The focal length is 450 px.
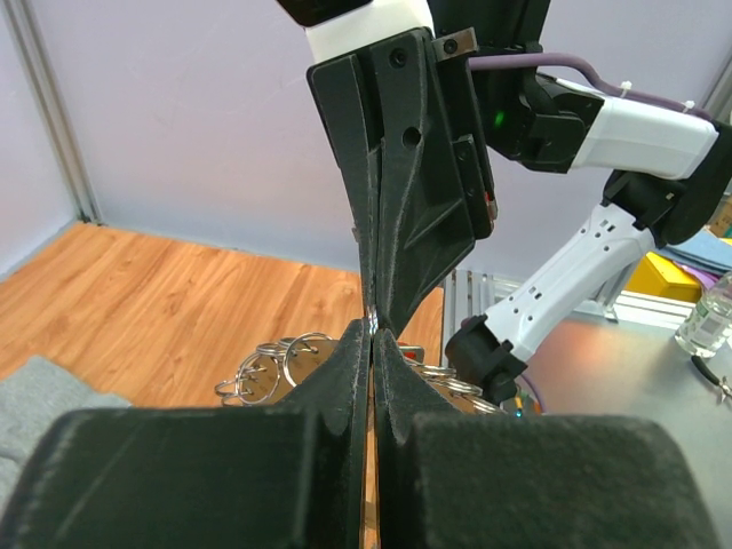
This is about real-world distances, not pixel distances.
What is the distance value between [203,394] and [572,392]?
0.53 meters

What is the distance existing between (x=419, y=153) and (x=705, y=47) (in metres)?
0.64

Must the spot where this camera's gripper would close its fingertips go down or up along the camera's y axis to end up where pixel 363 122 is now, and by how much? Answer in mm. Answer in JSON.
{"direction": "up", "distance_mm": 85}

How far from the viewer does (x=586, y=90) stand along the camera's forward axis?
0.32m

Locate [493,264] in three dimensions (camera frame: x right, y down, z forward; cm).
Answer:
(22.8, -2.6, 84.6)

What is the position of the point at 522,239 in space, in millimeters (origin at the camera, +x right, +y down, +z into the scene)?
(268, -70, 802)

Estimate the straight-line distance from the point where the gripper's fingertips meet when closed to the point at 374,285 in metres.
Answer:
0.03

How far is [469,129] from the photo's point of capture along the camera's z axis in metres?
0.21

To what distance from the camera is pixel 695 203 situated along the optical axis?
432mm

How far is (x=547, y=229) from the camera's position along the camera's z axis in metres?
0.78

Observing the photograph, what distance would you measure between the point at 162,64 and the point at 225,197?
0.24 metres

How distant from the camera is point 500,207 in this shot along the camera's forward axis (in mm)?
772

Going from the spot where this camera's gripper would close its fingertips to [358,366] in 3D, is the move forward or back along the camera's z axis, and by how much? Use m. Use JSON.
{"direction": "back", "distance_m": 0.047}

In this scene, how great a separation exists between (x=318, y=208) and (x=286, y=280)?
5.76 inches

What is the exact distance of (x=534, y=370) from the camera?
68.6 centimetres

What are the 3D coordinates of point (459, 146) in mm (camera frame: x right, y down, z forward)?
(39, -60, 203)

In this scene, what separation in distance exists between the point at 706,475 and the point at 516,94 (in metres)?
0.59

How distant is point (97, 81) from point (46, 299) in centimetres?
36.5

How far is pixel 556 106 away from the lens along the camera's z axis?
0.995 ft

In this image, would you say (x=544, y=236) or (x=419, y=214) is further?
(x=544, y=236)

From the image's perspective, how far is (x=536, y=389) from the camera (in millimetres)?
636

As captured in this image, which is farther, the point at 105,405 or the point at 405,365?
the point at 105,405

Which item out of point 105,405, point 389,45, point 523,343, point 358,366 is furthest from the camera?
point 105,405

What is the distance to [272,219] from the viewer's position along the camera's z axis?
0.85 meters

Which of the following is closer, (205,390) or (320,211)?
(205,390)

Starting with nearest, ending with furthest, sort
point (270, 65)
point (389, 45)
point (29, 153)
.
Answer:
point (389, 45) → point (270, 65) → point (29, 153)

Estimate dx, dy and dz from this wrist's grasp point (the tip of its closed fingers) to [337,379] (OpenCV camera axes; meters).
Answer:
(-0.007, 0.003, -0.054)
